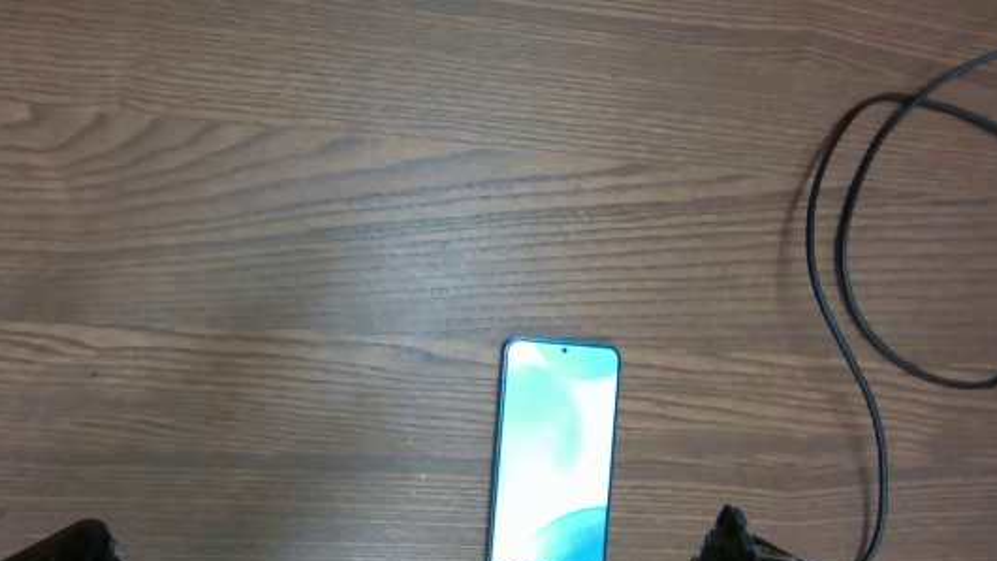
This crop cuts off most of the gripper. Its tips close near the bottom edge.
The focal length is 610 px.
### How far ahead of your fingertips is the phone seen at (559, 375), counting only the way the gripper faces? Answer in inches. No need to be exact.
10

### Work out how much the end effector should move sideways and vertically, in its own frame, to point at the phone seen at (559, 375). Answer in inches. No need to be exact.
right by 3, then down by 4

